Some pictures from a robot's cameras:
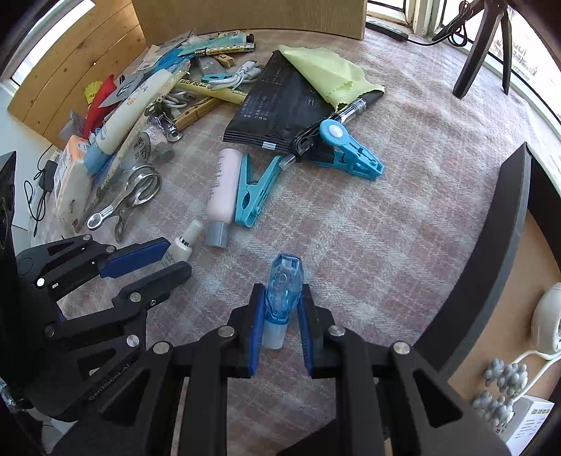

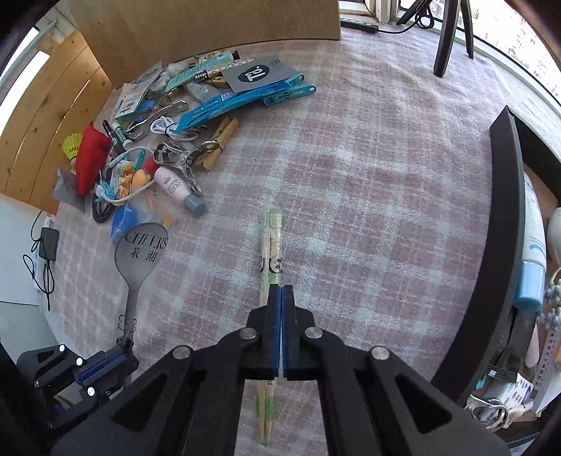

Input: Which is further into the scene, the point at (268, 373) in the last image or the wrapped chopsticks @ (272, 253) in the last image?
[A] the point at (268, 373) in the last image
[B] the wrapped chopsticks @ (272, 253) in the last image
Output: [B] the wrapped chopsticks @ (272, 253) in the last image
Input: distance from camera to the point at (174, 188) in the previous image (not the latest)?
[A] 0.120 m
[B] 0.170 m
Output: [B] 0.170 m
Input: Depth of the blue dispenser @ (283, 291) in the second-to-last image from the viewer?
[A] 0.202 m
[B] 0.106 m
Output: [B] 0.106 m
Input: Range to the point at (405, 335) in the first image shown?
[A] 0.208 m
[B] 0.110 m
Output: [B] 0.110 m
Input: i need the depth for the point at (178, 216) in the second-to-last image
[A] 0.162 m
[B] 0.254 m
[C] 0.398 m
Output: [A] 0.162 m
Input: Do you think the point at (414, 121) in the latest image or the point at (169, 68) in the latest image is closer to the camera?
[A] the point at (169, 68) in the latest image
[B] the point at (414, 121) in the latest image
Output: [B] the point at (414, 121) in the latest image
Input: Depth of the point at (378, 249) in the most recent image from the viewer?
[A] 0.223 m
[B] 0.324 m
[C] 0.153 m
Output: [C] 0.153 m
